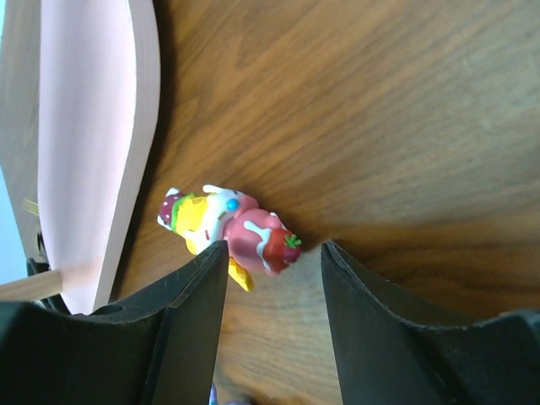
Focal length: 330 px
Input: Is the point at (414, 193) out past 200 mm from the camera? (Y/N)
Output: N.
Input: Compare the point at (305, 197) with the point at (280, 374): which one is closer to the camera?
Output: Looks like the point at (305, 197).
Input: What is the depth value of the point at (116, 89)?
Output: Depth: 210 mm.
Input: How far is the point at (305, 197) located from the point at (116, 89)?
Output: 146 mm
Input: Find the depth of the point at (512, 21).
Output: About 93 mm.
